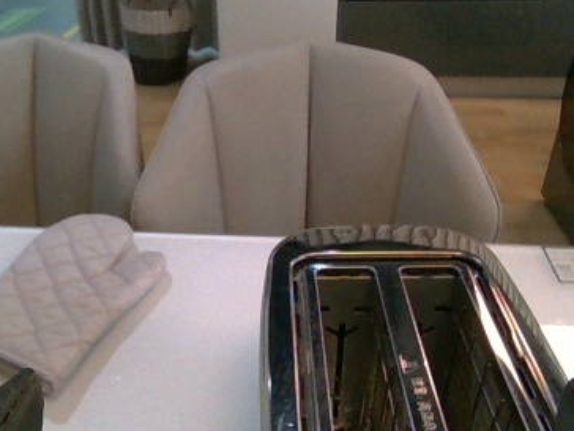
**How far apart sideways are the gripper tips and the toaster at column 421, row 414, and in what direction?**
It comes to 0.076 metres right.

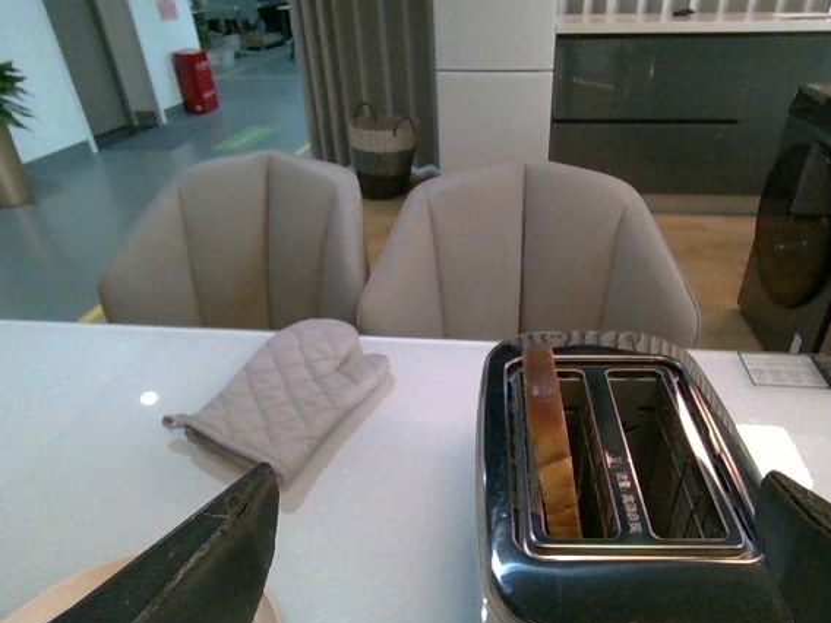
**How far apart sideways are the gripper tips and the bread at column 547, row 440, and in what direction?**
It comes to 0.034 metres right.

